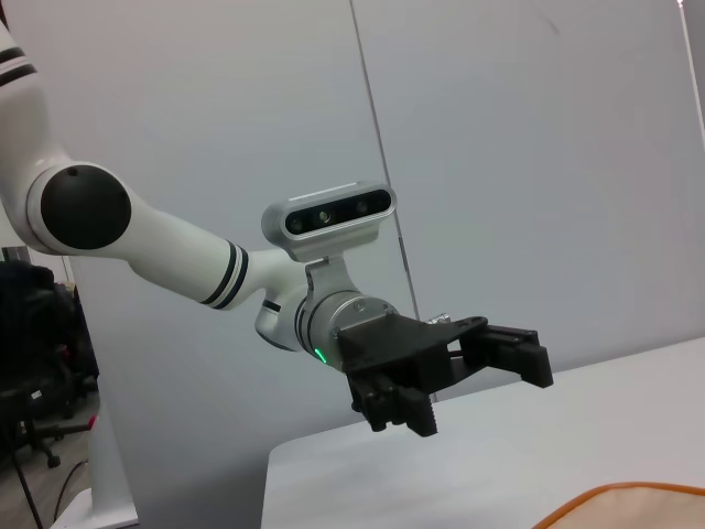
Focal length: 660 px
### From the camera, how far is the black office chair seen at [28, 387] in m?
The black office chair seen at [28, 387] sits about 4.016 m away.

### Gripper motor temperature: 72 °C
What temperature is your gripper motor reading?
My gripper motor is reading 72 °C.

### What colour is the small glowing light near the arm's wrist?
Bright green

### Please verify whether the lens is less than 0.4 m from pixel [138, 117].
no

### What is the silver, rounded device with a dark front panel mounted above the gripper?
It is a camera mounted on the robot arm.

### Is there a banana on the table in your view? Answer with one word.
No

